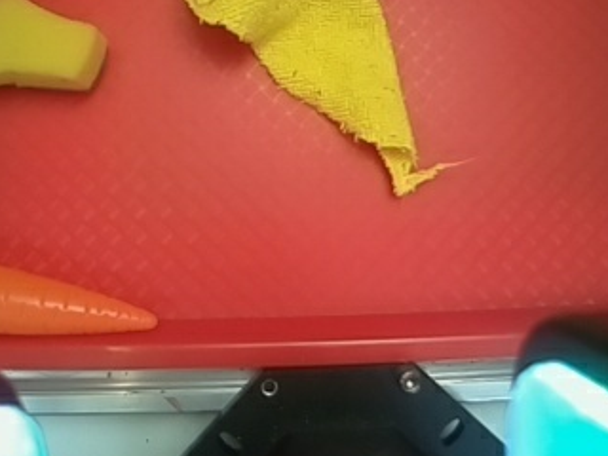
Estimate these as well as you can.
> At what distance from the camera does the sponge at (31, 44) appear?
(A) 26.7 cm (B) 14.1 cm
(A)
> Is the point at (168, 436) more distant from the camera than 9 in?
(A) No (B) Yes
(B)
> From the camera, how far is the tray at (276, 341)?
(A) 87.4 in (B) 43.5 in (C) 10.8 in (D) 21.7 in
(C)
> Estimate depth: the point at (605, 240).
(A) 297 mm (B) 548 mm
(A)
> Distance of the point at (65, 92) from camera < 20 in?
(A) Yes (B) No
(A)
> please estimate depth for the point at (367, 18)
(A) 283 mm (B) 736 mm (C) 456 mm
(A)
